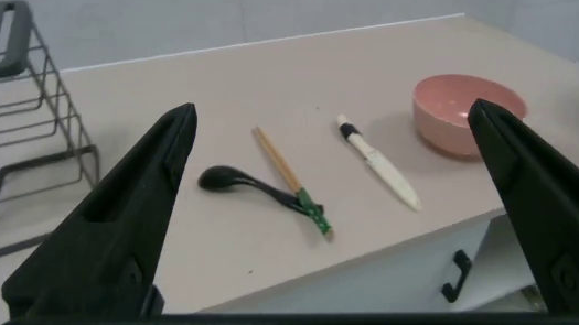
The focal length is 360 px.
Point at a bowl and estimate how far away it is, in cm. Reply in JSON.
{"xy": [447, 93], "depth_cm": 55.3}
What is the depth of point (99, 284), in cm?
6.7
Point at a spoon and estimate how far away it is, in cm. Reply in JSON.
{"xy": [221, 176], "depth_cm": 43.6}
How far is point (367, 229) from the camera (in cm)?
39.7
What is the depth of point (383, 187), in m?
0.451
